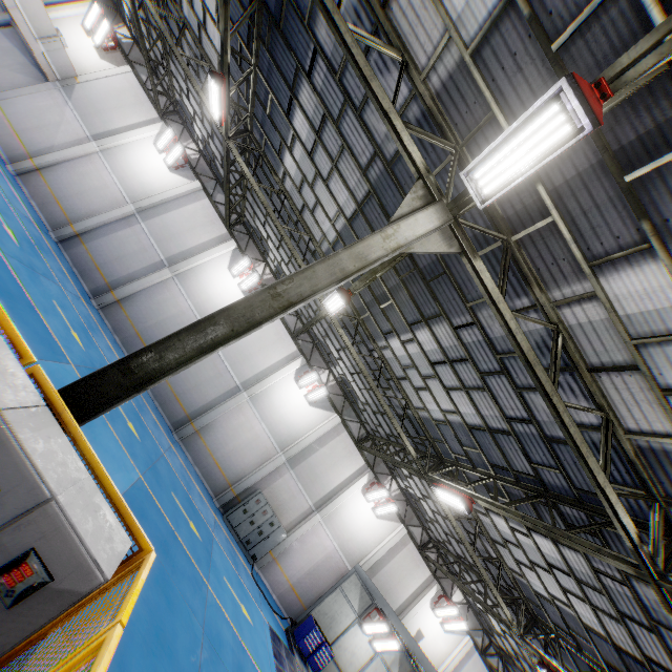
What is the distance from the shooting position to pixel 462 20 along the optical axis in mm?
5180

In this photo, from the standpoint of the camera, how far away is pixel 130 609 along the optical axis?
2268mm

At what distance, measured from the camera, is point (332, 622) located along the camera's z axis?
54.8 feet

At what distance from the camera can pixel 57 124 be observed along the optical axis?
712 inches

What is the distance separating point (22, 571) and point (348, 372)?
16.4 meters

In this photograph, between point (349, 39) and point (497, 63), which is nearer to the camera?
point (497, 63)

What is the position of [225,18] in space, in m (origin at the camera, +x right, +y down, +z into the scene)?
(-2.86, -8.19, 8.66)

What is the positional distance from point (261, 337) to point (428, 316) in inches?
481

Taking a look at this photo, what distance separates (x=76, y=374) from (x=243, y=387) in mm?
9350

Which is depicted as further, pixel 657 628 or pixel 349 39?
pixel 657 628

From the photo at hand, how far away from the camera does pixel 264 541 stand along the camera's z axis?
1750 cm

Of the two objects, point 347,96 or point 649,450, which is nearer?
point 649,450

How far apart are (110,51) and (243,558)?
29082 mm

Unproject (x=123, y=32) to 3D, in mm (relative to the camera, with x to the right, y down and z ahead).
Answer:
(-12617, -18037, 19938)

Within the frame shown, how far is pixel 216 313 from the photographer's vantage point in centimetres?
433

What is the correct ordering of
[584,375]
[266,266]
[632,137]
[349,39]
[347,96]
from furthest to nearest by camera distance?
1. [266,266]
2. [347,96]
3. [584,375]
4. [349,39]
5. [632,137]

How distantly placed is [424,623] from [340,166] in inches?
979

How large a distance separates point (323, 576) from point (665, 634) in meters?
15.0

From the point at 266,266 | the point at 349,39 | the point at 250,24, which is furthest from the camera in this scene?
the point at 266,266

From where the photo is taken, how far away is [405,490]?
798 inches

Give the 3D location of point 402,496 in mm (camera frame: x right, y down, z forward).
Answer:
(4139, 9941, 20859)

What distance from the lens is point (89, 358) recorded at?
12062 millimetres

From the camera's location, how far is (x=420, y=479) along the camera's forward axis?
679 inches
